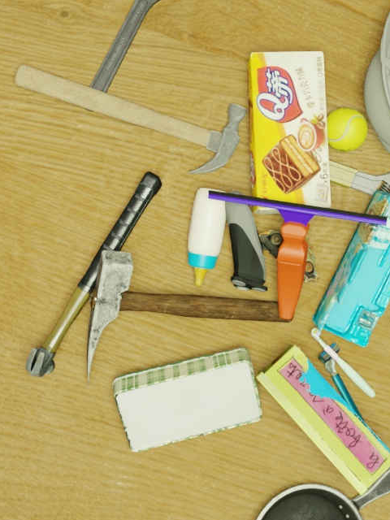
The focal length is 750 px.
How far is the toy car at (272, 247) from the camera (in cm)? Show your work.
Edge pixels: (260, 232), (317, 277)
Real size parallel to the image plane ≈ 10.9 cm
Size in pixels = sqrt((317 - 260)^2 + (277 - 232)^2) = 73 px
Depth = focal length * real size / size in pixels = 750 * 10.9 / 73 = 112.0 cm
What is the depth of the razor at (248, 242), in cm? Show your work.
Edge pixels: (242, 204), (249, 289)
Real size parallel to the image plane ≈ 12.6 cm
Size in pixels = sqrt((249 - 242)^2 + (289 - 204)^2) = 85 px
Depth = focal length * real size / size in pixels = 750 * 12.6 / 85 = 111.2 cm
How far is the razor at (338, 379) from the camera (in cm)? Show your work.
Edge pixels: (336, 343), (364, 423)
Real size parallel to the image plane ≈ 13.1 cm
Size in pixels = sqrt((364 - 336)^2 + (423 - 343)^2) = 85 px
Depth = focal length * real size / size in pixels = 750 * 13.1 / 85 = 115.6 cm
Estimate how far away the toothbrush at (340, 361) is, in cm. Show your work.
Edge pixels: (311, 329), (373, 397)
Real size parallel to the image plane ≈ 14.1 cm
Size in pixels = sqrt((373 - 311)^2 + (397 - 329)^2) = 92 px
Depth = focal length * real size / size in pixels = 750 * 14.1 / 92 = 114.9 cm
